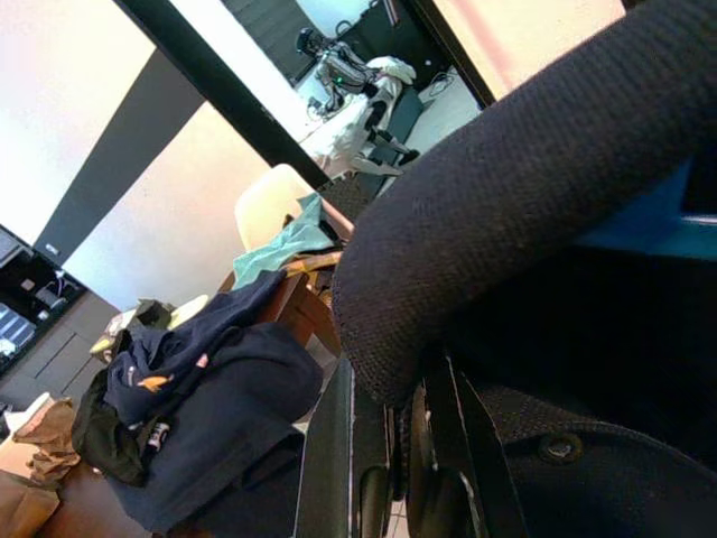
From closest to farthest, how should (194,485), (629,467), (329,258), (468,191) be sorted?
(468,191), (629,467), (194,485), (329,258)

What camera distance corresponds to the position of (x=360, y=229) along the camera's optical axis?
76 millimetres

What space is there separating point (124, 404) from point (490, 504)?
667mm

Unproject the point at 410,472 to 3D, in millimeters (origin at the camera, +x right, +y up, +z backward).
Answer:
(7, -30, -68)

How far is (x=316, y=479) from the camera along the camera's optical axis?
6.6 cm

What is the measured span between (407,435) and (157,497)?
0.56m

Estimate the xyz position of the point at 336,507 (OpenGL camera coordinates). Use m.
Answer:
(-0.004, -0.032, -0.061)

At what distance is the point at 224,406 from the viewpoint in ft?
1.89

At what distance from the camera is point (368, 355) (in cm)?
6.9

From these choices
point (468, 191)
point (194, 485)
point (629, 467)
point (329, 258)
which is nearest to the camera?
point (468, 191)

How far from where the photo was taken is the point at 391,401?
0.07 meters

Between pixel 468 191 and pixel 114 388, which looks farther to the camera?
pixel 114 388

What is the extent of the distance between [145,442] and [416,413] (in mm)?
622

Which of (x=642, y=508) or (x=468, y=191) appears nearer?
(x=468, y=191)

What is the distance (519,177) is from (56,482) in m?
1.00

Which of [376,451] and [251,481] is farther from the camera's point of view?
[251,481]

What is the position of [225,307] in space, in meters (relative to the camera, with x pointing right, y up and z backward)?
(-0.218, -0.062, -0.728)

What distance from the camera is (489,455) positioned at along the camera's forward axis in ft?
0.21

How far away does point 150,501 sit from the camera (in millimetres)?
515

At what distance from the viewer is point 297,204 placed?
1.15m

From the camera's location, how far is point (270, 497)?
1.862ft

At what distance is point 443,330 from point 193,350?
0.62 meters

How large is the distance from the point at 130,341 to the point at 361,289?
763mm
